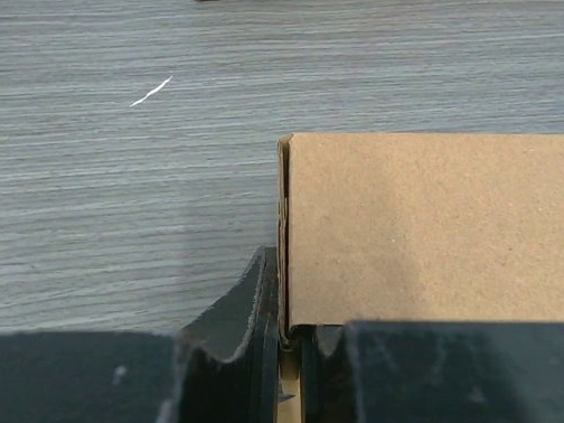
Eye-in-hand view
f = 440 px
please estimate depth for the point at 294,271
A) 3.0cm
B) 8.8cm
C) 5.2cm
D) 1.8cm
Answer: B
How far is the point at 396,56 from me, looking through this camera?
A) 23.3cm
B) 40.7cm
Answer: A
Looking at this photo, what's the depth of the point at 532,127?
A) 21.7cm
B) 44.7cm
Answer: A
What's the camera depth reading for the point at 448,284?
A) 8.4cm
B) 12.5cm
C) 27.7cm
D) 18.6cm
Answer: A
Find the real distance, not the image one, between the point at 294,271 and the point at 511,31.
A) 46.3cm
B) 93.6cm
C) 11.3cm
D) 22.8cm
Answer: D
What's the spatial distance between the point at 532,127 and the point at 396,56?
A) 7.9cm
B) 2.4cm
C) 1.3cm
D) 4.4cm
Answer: A
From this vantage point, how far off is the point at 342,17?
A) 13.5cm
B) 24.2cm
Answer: B
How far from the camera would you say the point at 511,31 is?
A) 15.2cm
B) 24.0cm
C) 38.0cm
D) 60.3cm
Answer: B
